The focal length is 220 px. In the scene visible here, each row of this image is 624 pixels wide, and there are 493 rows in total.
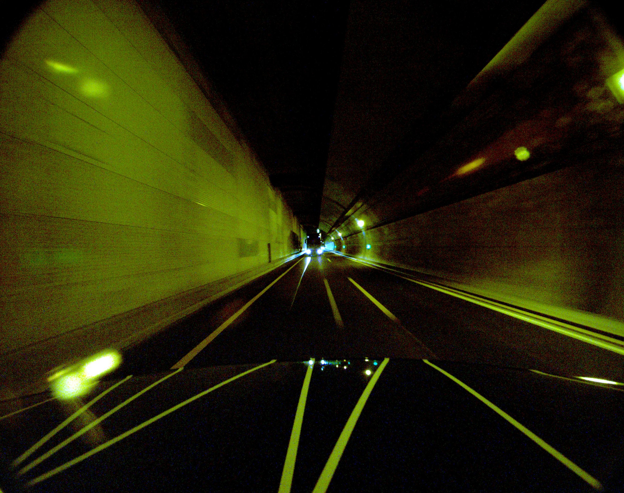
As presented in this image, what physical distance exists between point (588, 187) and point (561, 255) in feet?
4.84

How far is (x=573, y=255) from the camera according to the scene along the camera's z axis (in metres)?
4.73

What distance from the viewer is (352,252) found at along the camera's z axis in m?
32.3

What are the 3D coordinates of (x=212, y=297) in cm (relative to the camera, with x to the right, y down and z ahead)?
(-296, 142, 647)

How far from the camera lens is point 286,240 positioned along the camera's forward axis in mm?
28755

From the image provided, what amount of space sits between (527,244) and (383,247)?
1224 cm

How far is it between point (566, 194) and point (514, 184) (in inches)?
46.5

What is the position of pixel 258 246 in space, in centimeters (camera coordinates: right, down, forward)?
(-370, -16, 1489)

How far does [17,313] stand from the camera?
9.20 feet

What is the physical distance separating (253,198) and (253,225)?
184 centimetres

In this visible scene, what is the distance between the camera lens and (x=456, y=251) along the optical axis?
340 inches

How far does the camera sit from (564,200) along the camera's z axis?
4777mm

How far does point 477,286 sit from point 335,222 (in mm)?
30299

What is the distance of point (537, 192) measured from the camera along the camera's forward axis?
5316mm

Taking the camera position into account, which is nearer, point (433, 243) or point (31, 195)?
point (31, 195)

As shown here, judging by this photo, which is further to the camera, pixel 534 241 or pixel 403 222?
pixel 403 222

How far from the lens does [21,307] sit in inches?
112

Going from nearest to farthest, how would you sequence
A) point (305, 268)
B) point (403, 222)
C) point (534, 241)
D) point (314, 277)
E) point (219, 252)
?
point (534, 241) < point (219, 252) < point (314, 277) < point (403, 222) < point (305, 268)

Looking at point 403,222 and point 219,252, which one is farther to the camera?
point 403,222

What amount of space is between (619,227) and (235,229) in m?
11.4

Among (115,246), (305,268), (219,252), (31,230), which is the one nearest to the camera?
(31,230)

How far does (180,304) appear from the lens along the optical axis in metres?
4.88

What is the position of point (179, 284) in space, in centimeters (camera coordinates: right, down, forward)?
(-374, 100, 613)
